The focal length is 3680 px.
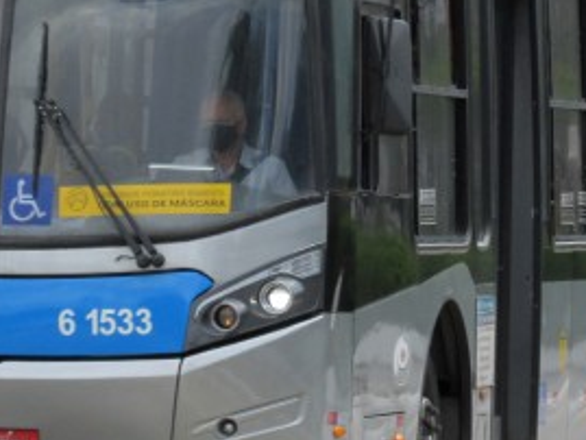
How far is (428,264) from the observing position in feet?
49.7

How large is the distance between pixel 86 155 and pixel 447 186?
2329 mm

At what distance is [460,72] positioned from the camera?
51.6 feet

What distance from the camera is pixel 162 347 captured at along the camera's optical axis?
44.7 ft

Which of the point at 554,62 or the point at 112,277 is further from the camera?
the point at 554,62

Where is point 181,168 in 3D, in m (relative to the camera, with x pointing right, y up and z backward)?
(-0.42, 0.19, -13.76)

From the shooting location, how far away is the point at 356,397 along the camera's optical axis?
14.1 m

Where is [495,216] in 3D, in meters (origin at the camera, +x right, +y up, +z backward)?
(0.90, 0.01, -16.35)

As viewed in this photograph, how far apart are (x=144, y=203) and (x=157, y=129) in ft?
0.94

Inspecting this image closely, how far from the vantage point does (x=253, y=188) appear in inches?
543

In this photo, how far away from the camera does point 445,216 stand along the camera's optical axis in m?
15.5

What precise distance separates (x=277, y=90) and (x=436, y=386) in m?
2.15

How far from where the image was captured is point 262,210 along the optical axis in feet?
45.2

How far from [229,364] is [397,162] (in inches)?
57.1

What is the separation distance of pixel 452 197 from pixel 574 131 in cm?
189

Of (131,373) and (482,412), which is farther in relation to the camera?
(482,412)

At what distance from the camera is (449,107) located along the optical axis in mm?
15619

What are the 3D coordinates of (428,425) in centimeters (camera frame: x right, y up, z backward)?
(56, -85, -1527)

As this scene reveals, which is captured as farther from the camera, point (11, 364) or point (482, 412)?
point (482, 412)

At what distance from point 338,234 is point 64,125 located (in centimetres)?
111

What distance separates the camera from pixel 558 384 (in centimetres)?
1720
